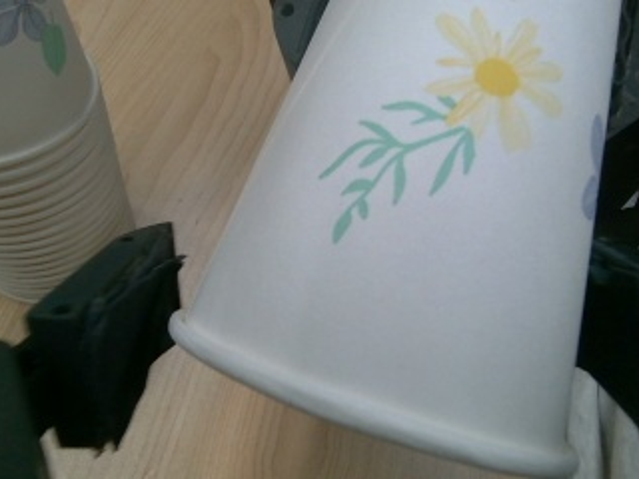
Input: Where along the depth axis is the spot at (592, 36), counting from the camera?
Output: ~74mm
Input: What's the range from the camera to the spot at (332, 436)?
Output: ~195mm
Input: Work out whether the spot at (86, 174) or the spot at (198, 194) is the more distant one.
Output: the spot at (198, 194)
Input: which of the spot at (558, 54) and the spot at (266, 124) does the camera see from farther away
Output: the spot at (266, 124)
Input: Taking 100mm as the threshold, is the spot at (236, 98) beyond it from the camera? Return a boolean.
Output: true
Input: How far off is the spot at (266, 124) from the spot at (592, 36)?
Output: ~239mm
